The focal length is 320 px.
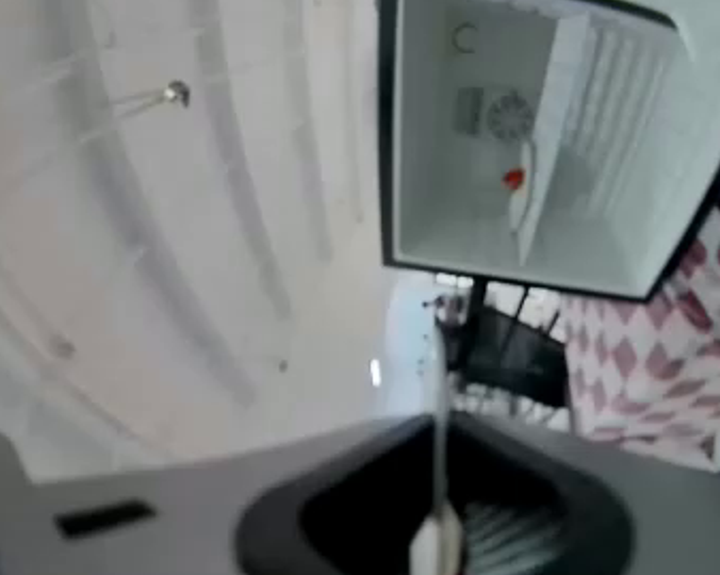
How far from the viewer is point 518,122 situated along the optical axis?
0.458 m

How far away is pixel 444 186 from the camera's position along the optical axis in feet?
1.987

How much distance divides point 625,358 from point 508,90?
21.84 inches

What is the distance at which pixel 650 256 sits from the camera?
368 mm

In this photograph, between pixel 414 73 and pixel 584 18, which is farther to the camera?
pixel 414 73

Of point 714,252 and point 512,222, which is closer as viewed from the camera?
point 714,252

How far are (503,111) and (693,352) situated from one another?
19.53 inches

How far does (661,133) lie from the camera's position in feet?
1.071

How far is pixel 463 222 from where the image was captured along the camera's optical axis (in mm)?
538

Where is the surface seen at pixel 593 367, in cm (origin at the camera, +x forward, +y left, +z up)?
(62.6, -54.2, -20.4)

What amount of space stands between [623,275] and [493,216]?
0.253 meters

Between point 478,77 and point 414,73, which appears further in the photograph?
point 478,77

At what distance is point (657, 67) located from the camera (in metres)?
0.299

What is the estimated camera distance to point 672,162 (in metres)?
0.305

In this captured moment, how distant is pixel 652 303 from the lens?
40.9 cm

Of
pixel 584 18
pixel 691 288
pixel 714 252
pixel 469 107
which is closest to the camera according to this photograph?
pixel 584 18

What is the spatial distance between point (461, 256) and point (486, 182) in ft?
0.663

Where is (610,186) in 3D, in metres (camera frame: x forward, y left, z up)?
(0.468, -0.465, 0.190)

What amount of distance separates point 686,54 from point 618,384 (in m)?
0.607

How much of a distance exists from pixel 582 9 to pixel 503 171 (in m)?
0.344

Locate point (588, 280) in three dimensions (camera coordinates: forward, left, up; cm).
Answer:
(41.5, -35.1, 0.7)

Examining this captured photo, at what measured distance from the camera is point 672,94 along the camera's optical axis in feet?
0.948

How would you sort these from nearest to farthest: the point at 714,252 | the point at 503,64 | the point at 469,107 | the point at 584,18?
1. the point at 584,18
2. the point at 714,252
3. the point at 503,64
4. the point at 469,107
